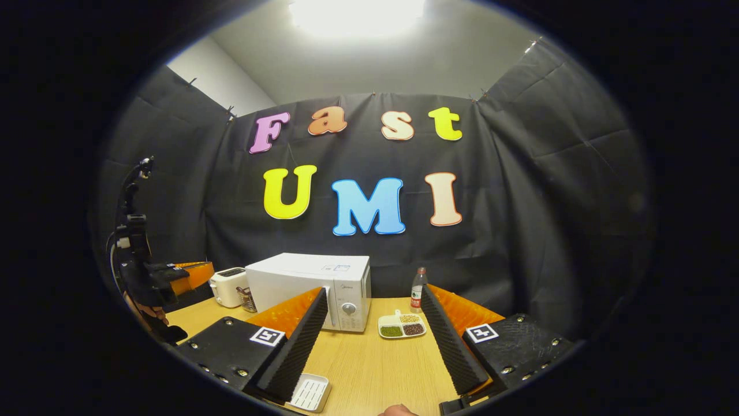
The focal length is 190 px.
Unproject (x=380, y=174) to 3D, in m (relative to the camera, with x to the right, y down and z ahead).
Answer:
(0.042, -0.211, 0.903)

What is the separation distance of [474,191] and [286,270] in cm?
94.7

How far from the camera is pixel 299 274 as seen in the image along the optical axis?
1.632 ft

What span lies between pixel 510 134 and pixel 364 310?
44.90 inches

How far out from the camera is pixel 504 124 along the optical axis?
2.387ft

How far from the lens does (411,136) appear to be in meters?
0.926

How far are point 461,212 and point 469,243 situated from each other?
7.12 inches

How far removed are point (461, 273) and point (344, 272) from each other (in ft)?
1.995

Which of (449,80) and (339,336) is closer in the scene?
(339,336)

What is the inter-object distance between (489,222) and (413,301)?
1.937 feet

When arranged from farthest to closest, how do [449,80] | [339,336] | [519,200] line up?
[449,80]
[519,200]
[339,336]

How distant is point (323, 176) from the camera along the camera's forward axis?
909mm

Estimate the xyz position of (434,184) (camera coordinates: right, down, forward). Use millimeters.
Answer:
(316, -157, 885)

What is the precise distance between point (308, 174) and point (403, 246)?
24.97 inches

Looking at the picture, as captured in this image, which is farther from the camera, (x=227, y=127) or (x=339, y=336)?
(x=227, y=127)

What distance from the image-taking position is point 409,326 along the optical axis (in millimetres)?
500

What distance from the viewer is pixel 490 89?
74.1cm

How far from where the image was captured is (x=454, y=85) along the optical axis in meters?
1.728

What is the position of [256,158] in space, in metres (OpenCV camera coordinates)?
(-0.700, -0.364, 0.925)

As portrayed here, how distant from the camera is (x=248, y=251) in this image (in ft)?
2.858

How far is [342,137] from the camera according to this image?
93.3cm

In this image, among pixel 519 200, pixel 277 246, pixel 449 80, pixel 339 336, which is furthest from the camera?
pixel 449 80

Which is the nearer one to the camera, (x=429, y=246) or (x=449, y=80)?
(x=429, y=246)
